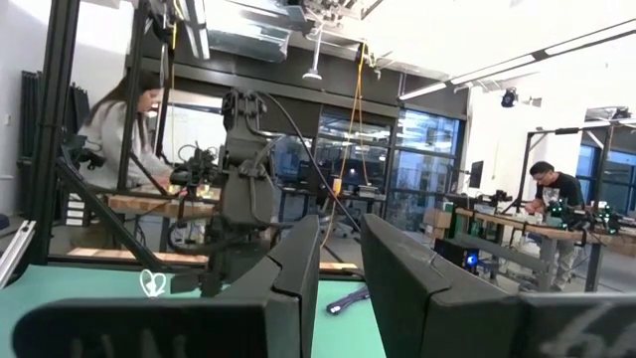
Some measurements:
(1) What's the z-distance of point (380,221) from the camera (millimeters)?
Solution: I'd say 98 millimeters.
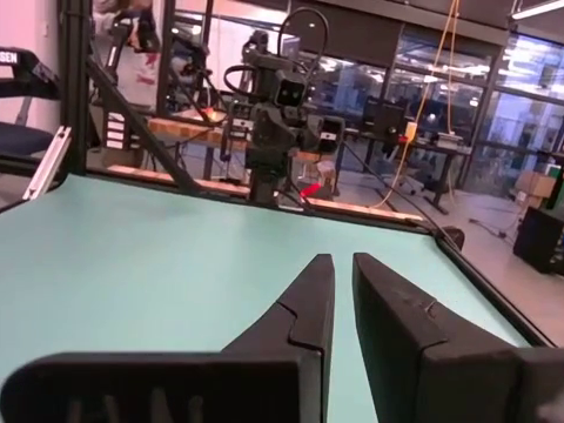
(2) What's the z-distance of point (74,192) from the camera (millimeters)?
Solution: I'd say 709 millimeters.
